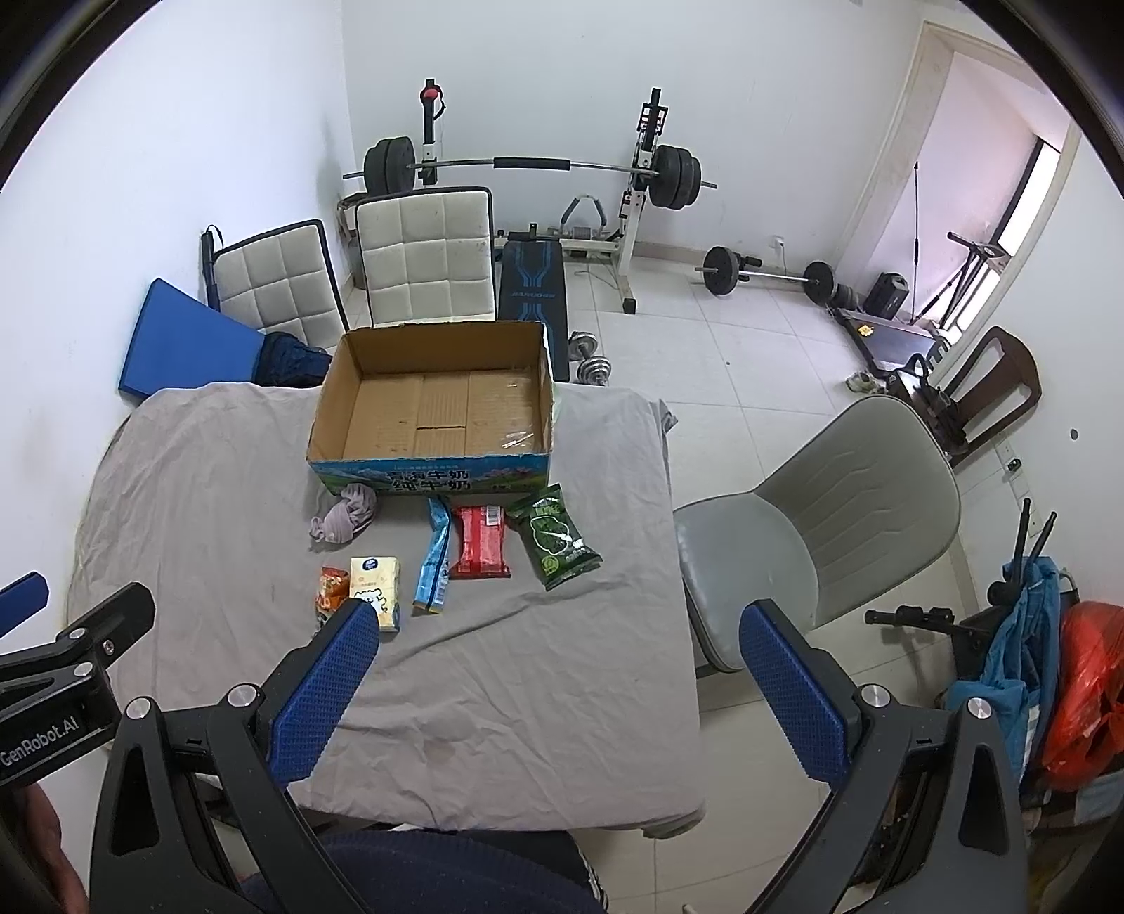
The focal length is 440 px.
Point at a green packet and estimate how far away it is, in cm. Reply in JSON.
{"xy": [560, 553], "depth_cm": 53.7}
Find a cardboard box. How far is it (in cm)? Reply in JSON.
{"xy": [423, 408], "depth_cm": 66.7}
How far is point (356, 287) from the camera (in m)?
1.968
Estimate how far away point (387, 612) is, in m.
0.469
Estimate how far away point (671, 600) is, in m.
0.545
